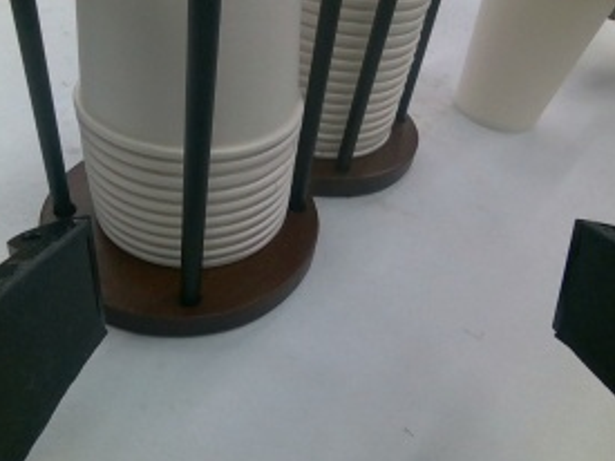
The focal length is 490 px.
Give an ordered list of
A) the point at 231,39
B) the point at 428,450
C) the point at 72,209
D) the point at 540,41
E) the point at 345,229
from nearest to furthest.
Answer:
the point at 231,39 → the point at 428,450 → the point at 72,209 → the point at 345,229 → the point at 540,41

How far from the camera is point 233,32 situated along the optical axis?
124 millimetres

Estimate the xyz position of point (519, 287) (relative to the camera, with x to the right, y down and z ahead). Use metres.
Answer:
(0.088, 0.024, 0.207)

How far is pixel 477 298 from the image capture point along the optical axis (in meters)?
0.197

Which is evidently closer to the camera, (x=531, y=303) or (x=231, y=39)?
(x=231, y=39)

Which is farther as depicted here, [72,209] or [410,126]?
[410,126]

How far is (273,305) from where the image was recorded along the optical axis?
6.87 inches

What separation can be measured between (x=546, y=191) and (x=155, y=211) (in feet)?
0.687

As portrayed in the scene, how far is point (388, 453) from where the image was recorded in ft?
0.475

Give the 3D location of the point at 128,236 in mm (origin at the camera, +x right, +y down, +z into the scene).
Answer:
(-61, 2, 164)

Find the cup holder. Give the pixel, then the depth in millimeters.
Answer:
(193,298), 156 millimeters

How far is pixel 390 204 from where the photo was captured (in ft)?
0.767

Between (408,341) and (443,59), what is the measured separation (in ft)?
0.896

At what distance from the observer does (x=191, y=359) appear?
156 millimetres

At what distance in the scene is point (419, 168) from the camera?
26.1 centimetres

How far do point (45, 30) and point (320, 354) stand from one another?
289 mm

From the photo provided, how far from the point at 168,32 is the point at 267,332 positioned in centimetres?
10.0

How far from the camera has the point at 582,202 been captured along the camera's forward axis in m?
0.262
